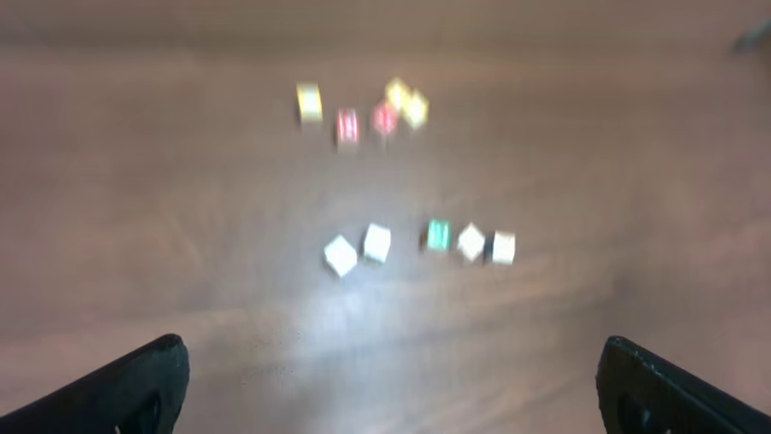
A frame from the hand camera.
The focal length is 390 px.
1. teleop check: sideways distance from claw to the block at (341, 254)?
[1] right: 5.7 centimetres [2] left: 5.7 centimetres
2
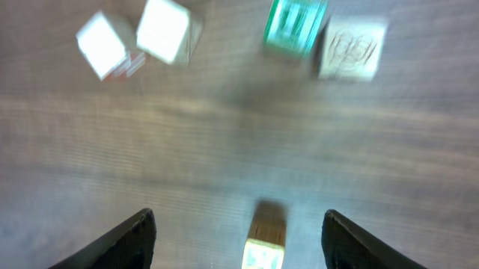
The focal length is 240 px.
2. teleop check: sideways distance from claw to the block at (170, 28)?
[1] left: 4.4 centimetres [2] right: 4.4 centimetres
1
